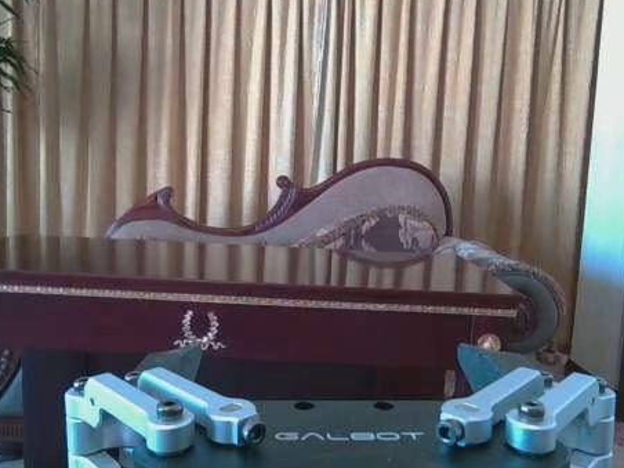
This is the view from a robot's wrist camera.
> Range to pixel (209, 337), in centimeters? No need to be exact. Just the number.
100
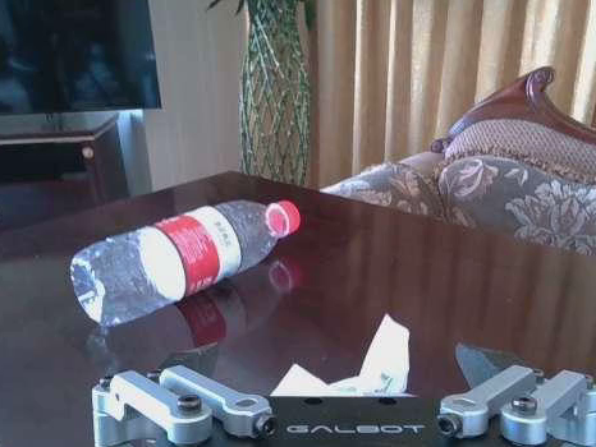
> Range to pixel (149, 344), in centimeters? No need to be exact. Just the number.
36
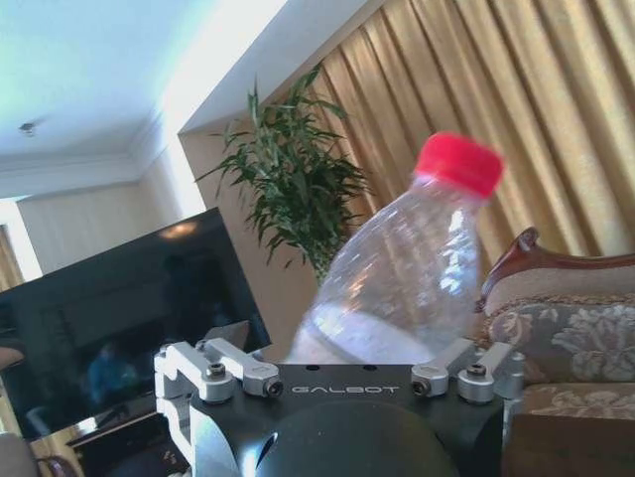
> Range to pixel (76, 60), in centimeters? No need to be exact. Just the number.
202
